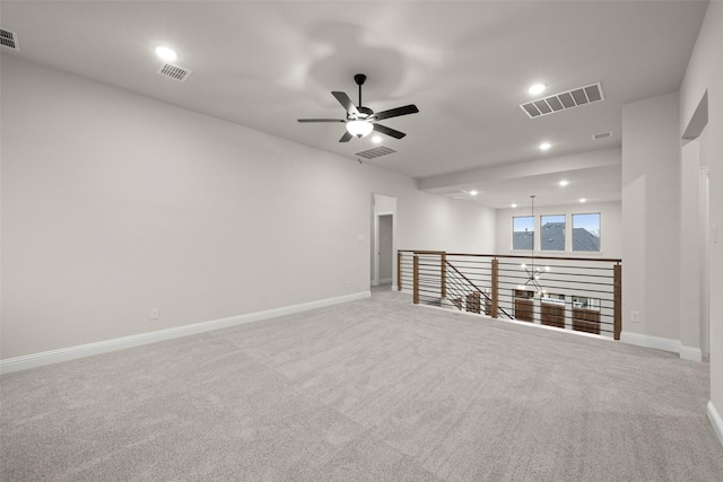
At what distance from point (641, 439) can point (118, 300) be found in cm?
480

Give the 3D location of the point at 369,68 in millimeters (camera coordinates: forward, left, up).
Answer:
(2900, -86, 1747)

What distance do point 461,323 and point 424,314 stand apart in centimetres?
70

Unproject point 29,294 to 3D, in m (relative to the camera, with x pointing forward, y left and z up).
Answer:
(2.79, 3.23, -0.52)

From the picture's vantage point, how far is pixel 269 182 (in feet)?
15.4

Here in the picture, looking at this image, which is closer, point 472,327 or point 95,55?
point 95,55

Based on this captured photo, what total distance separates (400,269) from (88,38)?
6241mm

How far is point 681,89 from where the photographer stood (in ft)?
10.2

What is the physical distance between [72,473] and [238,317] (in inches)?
107

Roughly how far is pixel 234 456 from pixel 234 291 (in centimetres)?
288

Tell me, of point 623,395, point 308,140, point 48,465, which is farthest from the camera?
point 308,140

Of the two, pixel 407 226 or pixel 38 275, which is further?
pixel 407 226

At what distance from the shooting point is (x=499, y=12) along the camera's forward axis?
219 cm

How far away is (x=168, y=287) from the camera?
3.65 m

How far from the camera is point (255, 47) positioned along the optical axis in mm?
2625

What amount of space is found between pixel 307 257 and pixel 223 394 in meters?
3.05

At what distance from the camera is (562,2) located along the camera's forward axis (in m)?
2.10

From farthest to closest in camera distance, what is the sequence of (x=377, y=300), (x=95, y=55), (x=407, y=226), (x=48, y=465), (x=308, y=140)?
(x=407, y=226) → (x=377, y=300) → (x=308, y=140) → (x=95, y=55) → (x=48, y=465)

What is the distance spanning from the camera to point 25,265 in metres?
2.78

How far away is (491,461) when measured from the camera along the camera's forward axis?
162 centimetres

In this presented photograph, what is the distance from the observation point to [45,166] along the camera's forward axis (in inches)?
113

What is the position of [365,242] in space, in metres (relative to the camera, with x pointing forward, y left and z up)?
(6.36, -0.09, -0.03)
